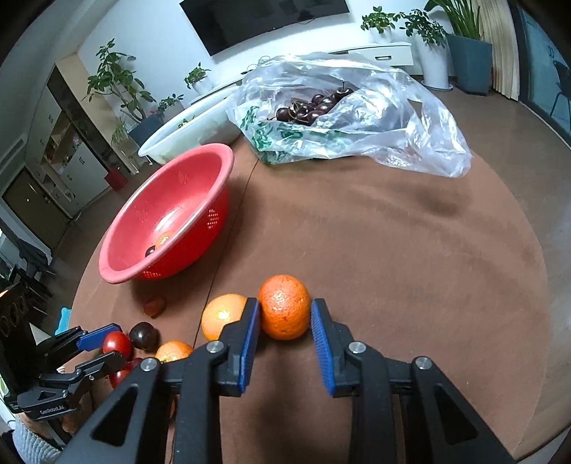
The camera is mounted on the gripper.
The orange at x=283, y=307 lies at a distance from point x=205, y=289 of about 0.10 metres.
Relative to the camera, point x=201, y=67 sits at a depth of 1.71 metres.
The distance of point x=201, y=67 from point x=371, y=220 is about 2.45 metres.
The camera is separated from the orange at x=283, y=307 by 0.11 metres.
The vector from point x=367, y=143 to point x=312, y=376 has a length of 0.18 metres.
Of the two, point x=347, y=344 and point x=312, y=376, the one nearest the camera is point x=347, y=344.
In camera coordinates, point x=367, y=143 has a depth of 0.17 metres.
